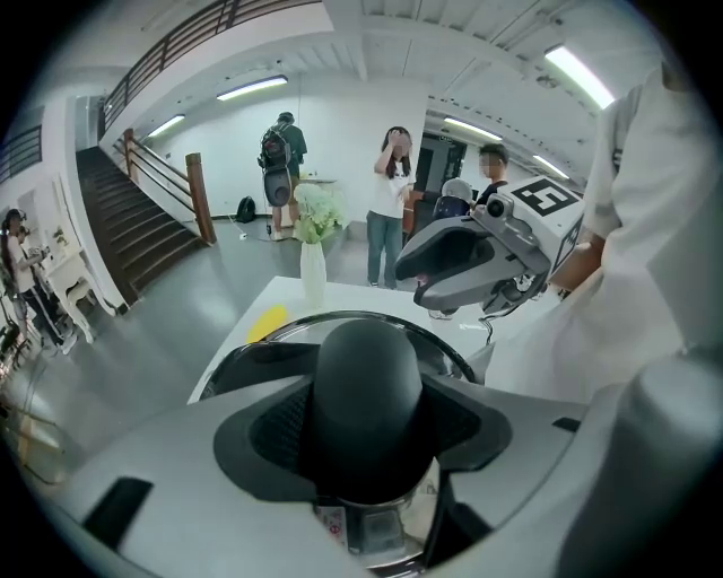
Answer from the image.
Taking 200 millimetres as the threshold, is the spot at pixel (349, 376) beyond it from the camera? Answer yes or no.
no

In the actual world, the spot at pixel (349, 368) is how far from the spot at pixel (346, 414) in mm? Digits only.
25

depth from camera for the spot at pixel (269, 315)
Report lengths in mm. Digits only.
439

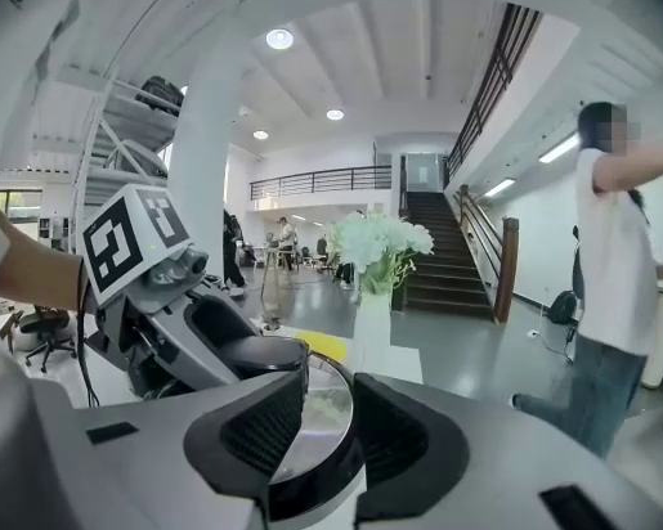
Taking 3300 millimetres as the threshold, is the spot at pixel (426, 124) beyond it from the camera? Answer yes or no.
yes

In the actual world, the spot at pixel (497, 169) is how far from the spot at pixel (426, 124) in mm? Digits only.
3761

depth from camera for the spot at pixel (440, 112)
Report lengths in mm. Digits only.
5060

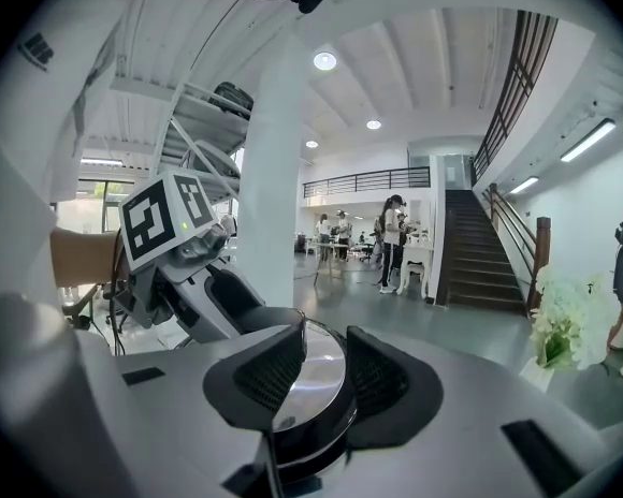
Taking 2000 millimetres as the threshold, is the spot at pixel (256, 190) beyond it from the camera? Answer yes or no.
no

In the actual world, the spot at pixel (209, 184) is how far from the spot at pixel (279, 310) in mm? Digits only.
1108

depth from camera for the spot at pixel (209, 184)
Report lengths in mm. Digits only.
947

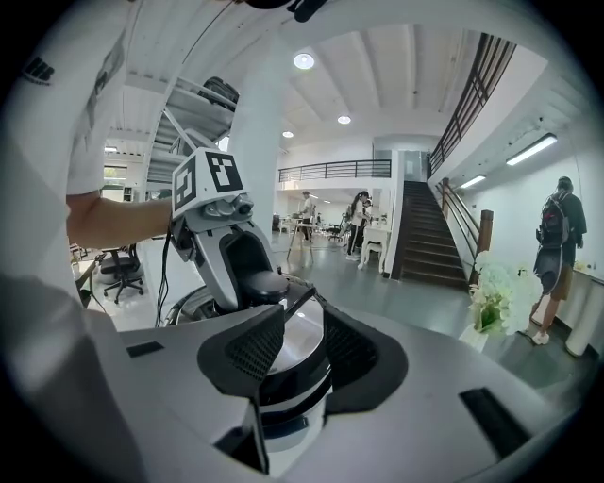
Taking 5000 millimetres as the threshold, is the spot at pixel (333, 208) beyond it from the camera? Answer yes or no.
yes

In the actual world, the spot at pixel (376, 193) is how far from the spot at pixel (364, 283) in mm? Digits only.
4579

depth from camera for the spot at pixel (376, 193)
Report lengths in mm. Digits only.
5301

